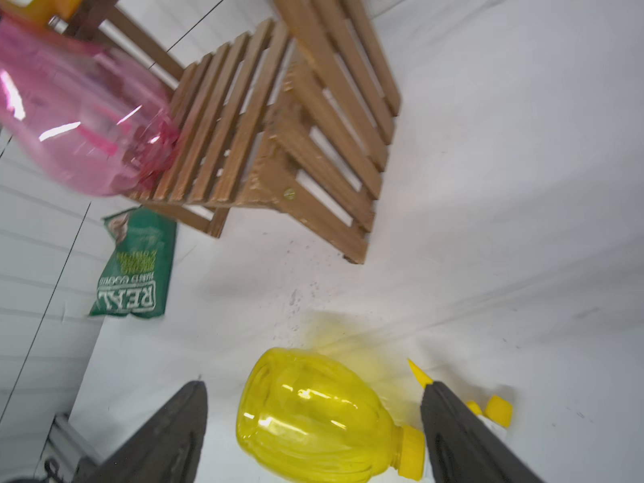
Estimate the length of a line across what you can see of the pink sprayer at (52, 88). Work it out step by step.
Real size: about 10.8 cm
Opposite edges: (29, 155), (70, 39)
Apparent size = sqrt((70 - 29)^2 + (155 - 39)^2) = 123 px
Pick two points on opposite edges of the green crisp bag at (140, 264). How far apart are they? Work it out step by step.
Real size: about 12.8 cm
Opposite edges: (109, 260), (171, 269)
Apparent size = sqrt((171 - 109)^2 + (269 - 260)^2) = 63 px
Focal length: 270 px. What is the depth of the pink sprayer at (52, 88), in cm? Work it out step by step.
Depth = focal length * real size / apparent size = 270 * 10.8 / 123 = 23.7 cm
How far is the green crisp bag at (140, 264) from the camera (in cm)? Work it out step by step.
Depth = focal length * real size / apparent size = 270 * 12.8 / 63 = 54.9 cm
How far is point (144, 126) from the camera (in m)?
0.284
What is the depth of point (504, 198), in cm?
24.2
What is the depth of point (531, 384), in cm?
19.3
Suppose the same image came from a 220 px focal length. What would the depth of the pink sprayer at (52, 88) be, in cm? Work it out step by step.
Depth = focal length * real size / apparent size = 220 * 10.8 / 123 = 19.3 cm
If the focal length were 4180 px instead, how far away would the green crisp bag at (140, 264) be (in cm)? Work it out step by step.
Depth = focal length * real size / apparent size = 4180 * 12.8 / 63 = 849.3 cm
